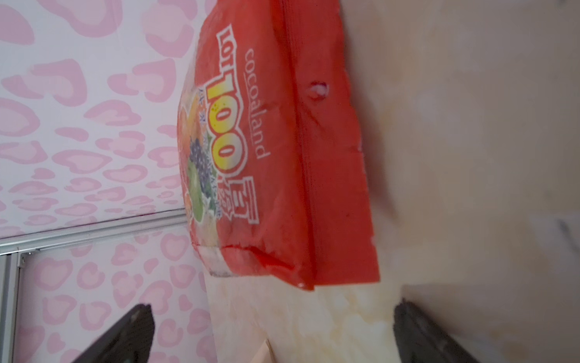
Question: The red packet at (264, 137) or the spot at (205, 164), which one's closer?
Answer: red packet at (264, 137)

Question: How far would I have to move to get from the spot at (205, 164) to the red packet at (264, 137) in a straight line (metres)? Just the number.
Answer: 0.051

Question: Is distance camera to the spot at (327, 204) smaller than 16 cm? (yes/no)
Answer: yes

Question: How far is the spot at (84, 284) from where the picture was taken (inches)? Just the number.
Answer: 23.0

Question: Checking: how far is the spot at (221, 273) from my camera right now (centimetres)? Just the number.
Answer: 14.3

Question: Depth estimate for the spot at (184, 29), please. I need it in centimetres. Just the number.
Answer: 25.4

